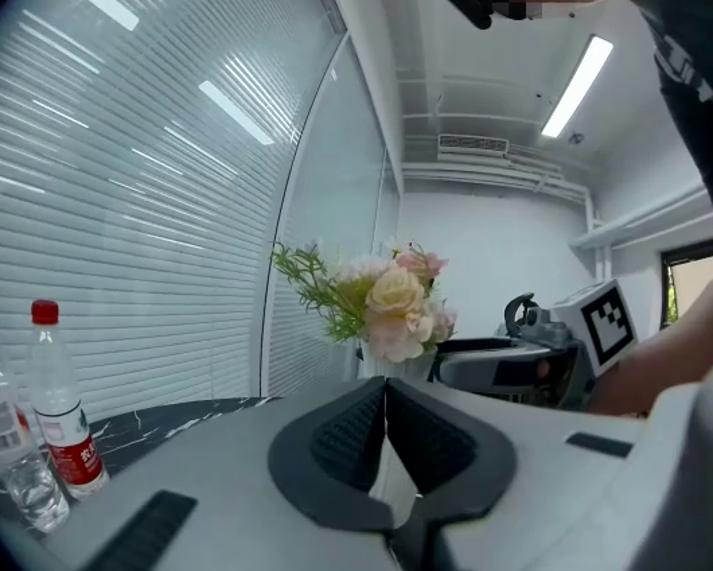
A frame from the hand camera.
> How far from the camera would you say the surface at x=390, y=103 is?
1.644 metres
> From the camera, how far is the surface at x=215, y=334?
0.497 metres
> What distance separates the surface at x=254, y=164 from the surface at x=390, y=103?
2.008 metres
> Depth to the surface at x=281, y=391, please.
0.757 metres
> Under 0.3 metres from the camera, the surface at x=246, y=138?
No
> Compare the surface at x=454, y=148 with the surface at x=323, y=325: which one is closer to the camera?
The surface at x=323, y=325
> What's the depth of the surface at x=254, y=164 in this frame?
0.519 metres
